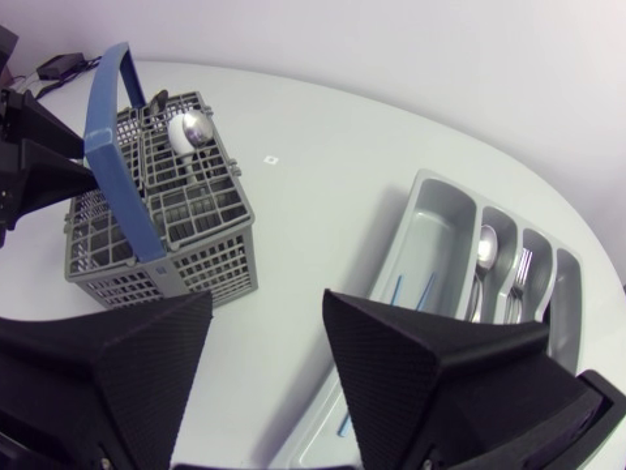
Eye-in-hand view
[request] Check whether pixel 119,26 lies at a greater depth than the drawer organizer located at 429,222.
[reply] Yep.
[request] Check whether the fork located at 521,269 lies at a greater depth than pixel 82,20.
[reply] Nope.
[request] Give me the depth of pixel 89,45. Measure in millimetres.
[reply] 650
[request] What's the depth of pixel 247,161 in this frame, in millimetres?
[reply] 409
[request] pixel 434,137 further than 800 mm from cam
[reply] Nope.
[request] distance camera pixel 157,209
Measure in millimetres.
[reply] 196
